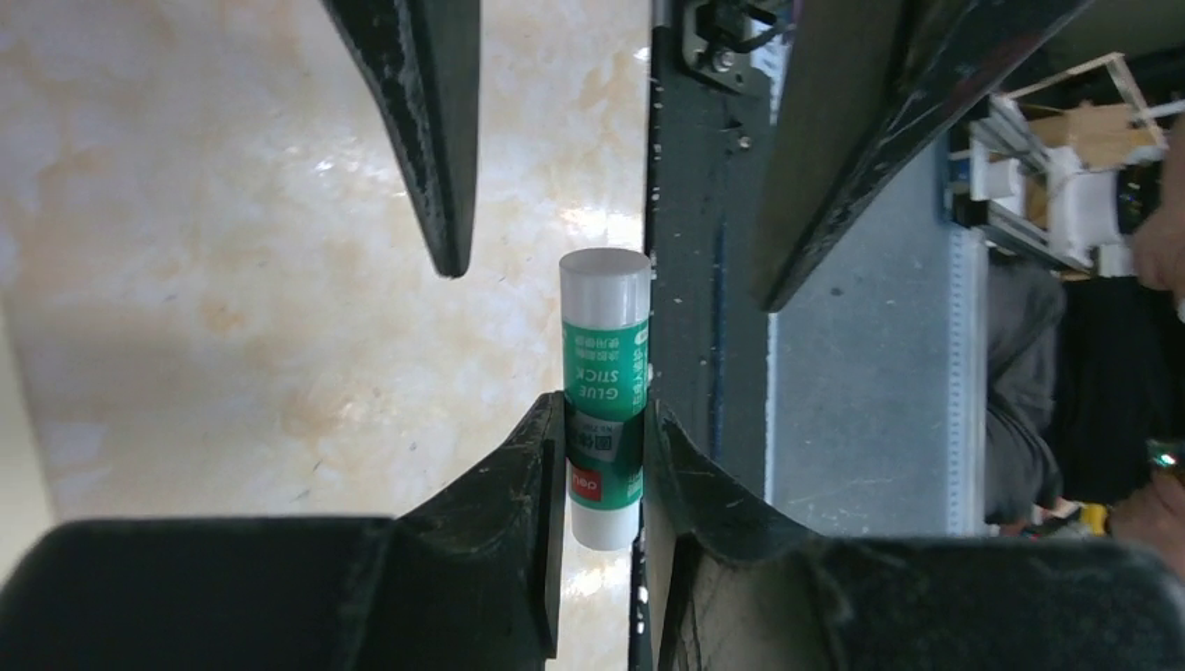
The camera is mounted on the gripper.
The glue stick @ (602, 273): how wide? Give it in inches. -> The real-world width of the glue stick @ (602, 273) is close to 0.7in.
